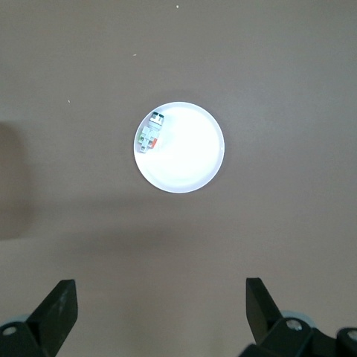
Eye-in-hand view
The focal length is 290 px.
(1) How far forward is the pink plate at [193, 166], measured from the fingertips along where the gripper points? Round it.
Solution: ~44cm
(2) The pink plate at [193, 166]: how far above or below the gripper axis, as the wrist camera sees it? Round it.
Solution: 4cm up
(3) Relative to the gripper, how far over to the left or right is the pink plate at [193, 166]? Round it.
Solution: 4cm right
